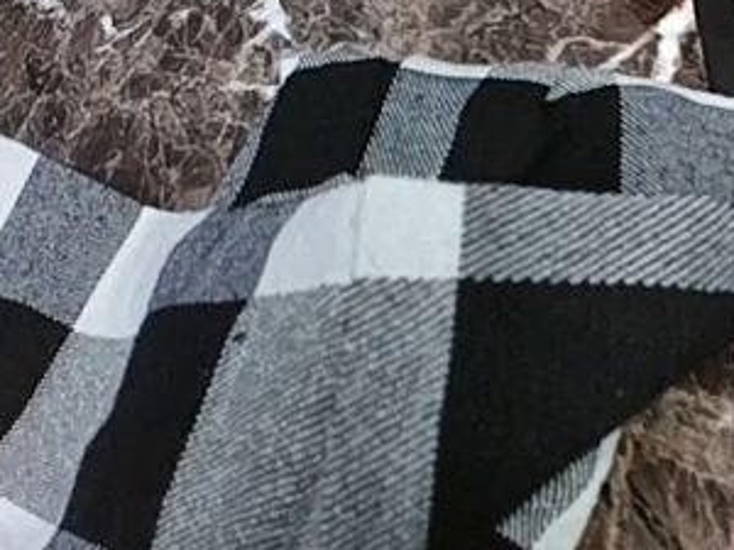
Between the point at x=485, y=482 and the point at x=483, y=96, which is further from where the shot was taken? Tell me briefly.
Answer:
The point at x=483, y=96 is deeper.
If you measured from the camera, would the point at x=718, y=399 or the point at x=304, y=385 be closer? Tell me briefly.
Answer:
The point at x=304, y=385 is closer.
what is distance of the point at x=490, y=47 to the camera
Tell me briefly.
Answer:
Estimated at 19.4 cm.
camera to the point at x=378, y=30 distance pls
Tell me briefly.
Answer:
Approximately 20.6 cm.
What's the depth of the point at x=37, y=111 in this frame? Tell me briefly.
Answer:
Maybe 23.0 cm.
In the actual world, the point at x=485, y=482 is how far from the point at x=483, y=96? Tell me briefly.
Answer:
I'd say 8.6 cm.
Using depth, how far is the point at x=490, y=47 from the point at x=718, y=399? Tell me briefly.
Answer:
I'd say 9.9 cm.
